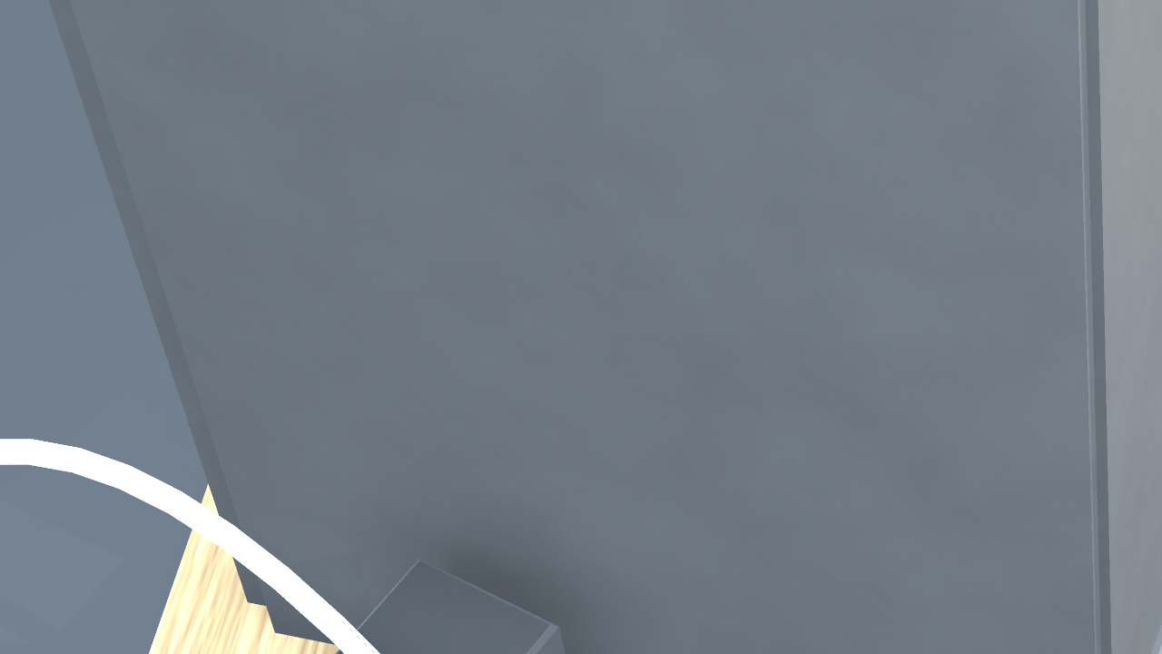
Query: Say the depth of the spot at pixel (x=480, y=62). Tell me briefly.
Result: Looks like 37.3 inches.
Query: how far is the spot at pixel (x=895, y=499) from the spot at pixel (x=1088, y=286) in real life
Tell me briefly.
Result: Straight line: 4.9 inches.
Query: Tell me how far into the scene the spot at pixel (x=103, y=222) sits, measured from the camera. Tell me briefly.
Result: The camera is 54.4 inches from the spot at pixel (x=103, y=222).
